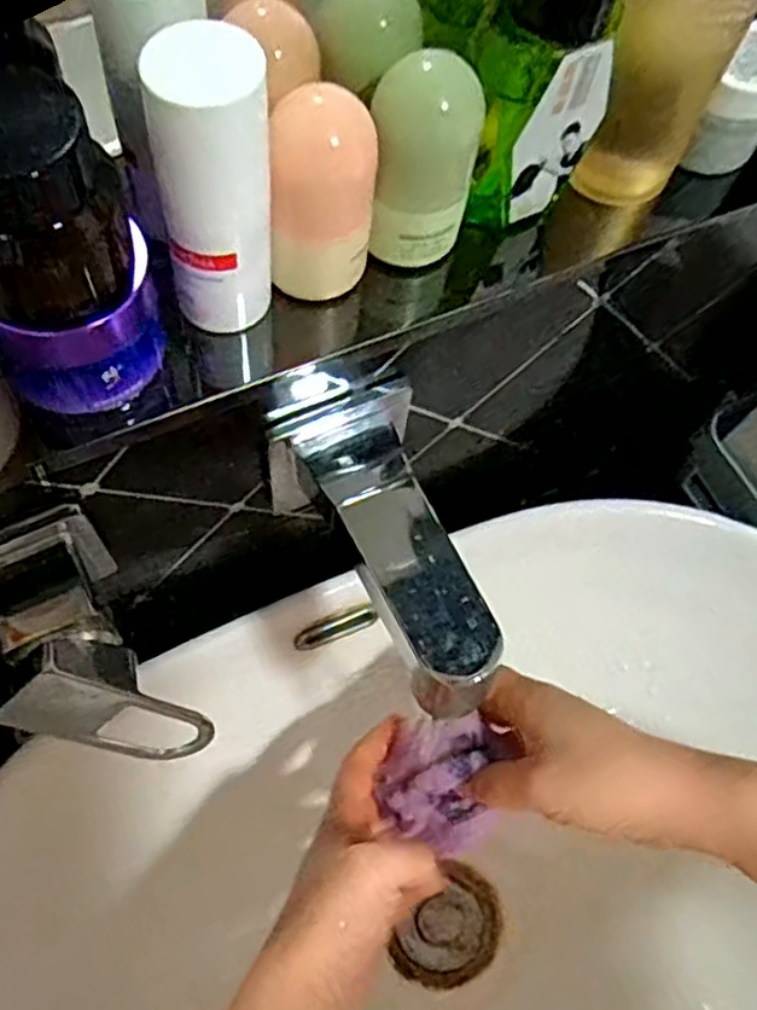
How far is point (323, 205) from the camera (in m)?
0.247
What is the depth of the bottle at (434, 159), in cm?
26.5
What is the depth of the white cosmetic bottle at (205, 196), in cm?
24.3
